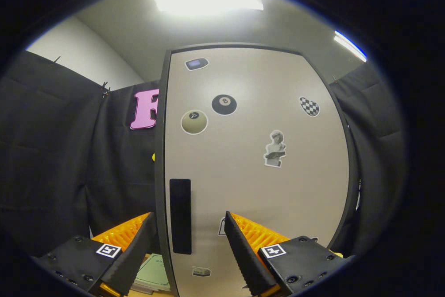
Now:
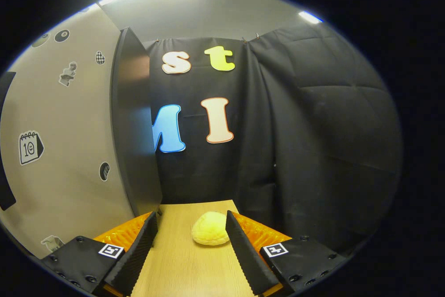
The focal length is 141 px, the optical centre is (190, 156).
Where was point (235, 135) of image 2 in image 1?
hidden
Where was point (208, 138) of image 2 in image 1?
hidden
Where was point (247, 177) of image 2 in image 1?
hidden
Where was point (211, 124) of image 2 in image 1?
hidden
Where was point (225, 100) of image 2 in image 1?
hidden
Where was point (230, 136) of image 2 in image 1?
hidden
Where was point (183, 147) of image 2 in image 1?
hidden
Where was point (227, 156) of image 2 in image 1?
hidden
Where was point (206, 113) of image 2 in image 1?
hidden
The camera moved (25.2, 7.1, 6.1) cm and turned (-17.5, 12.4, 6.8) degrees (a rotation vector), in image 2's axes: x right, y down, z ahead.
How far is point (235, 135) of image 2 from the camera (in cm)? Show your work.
Same point in image 1: hidden, so can't triangulate
Depth ≈ 78.5 cm
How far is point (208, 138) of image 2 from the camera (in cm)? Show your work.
Same point in image 1: hidden, so can't triangulate
Depth ≈ 78.4 cm
